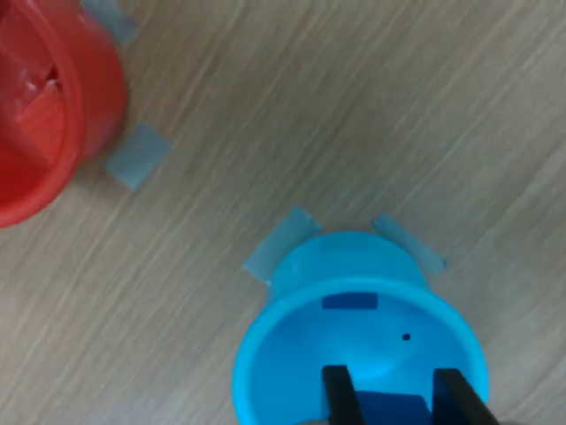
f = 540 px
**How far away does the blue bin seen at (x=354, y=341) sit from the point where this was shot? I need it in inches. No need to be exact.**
11

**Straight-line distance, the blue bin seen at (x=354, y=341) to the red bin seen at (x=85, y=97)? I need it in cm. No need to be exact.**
18

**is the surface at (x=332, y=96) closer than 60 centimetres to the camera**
yep

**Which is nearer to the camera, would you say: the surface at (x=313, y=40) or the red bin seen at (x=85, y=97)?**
red bin seen at (x=85, y=97)

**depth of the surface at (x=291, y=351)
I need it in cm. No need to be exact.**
27

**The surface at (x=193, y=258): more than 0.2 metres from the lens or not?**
yep

